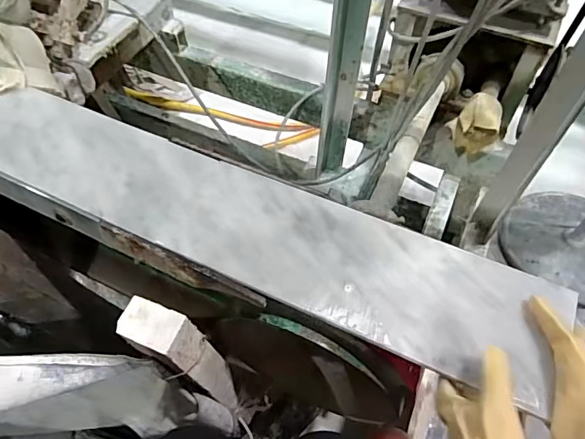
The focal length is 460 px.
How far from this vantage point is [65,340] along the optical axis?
3.042 ft

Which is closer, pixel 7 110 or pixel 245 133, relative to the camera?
pixel 7 110

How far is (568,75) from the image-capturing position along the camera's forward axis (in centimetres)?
71.7

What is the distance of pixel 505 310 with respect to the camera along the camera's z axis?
48.9 cm

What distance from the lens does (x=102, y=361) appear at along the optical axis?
21.52 inches

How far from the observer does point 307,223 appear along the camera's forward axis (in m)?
0.564

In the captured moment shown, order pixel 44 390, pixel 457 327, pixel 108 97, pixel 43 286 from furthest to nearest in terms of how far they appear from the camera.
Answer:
pixel 108 97
pixel 43 286
pixel 44 390
pixel 457 327

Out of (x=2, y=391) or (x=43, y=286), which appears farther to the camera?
(x=43, y=286)

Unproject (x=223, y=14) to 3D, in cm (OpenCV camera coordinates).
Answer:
(-31.2, -92.5, 205.2)

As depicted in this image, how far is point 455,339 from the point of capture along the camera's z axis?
0.477m

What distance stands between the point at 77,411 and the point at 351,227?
0.590 meters

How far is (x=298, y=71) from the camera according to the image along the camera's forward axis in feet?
6.983

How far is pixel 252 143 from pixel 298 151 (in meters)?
0.183

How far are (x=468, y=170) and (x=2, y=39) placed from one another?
0.979 metres

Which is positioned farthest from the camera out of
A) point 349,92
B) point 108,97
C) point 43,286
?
point 108,97

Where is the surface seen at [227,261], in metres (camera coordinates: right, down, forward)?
(-0.076, 0.049, 0.527)

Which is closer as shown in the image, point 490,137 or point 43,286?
point 43,286

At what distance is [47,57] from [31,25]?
0.057 metres

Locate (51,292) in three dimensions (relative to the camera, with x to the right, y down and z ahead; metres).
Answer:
(-0.410, 0.124, 0.757)

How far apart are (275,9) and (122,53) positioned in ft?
4.922

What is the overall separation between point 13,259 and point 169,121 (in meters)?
0.881

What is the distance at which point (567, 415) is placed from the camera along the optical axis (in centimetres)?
41.3

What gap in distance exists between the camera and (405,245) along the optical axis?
54.9 centimetres
